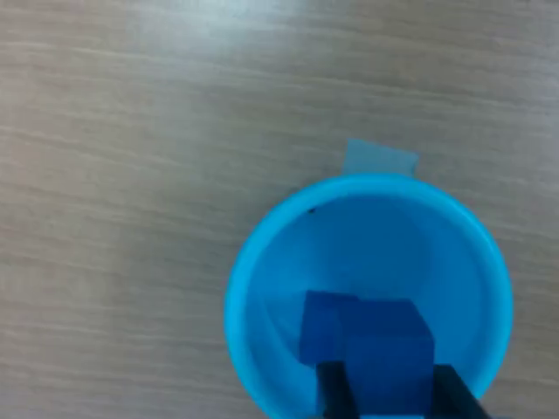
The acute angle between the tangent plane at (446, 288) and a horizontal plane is 84°.
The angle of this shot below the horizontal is 81°.
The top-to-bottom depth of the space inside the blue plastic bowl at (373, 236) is 6.7 cm.
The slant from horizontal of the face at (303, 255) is 5°.
